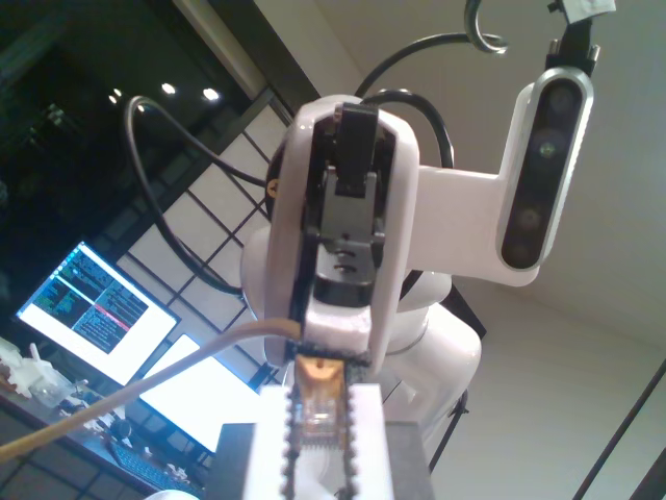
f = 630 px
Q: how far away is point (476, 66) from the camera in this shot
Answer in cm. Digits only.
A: 274.3
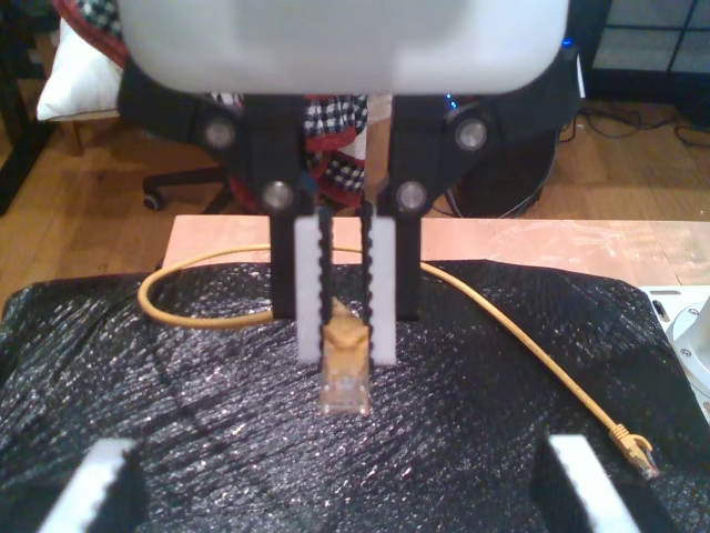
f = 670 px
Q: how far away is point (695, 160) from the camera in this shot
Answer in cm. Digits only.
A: 247.7
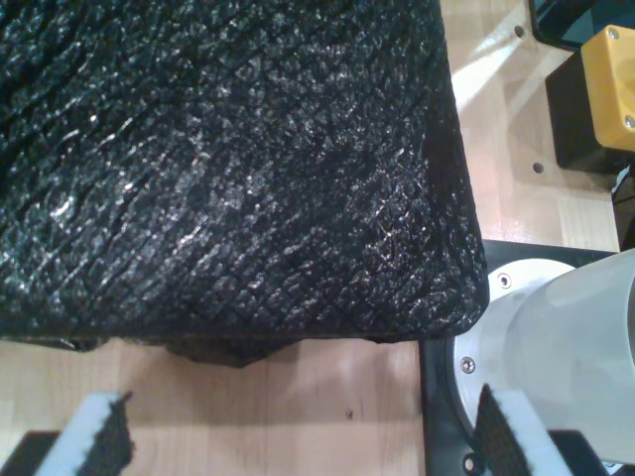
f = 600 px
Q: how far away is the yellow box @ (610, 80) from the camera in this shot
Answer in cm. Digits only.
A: 34.6
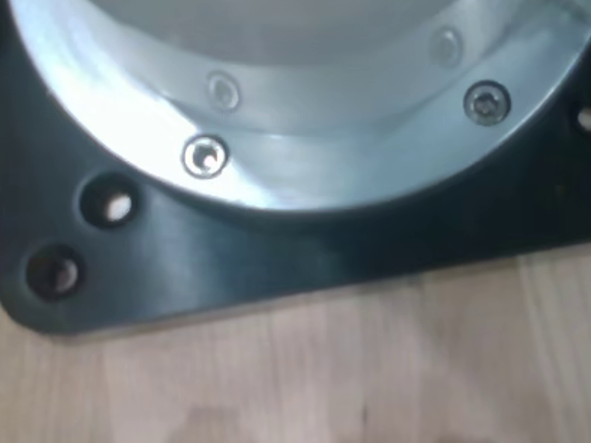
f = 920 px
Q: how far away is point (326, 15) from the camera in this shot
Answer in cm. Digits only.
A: 13.2
